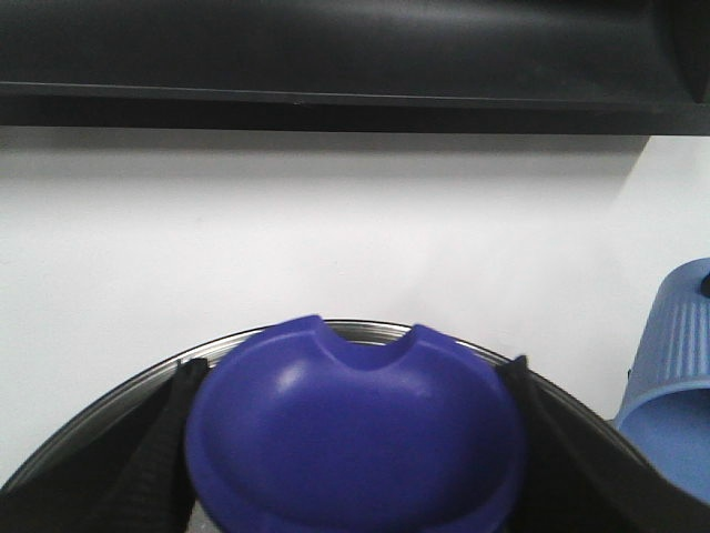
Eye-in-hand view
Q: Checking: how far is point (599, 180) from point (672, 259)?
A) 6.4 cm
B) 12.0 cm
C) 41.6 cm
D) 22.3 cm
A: B
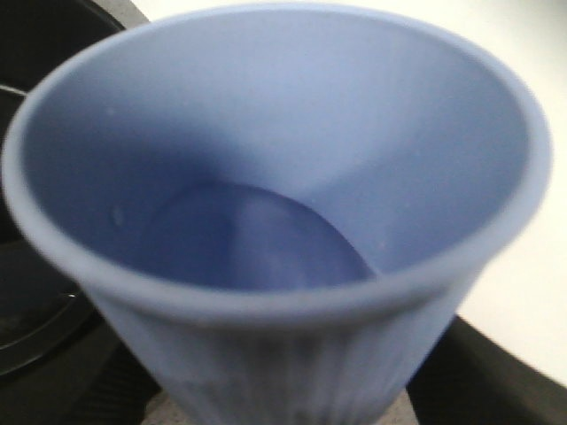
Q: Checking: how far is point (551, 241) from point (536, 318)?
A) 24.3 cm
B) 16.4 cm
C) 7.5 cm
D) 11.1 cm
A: C
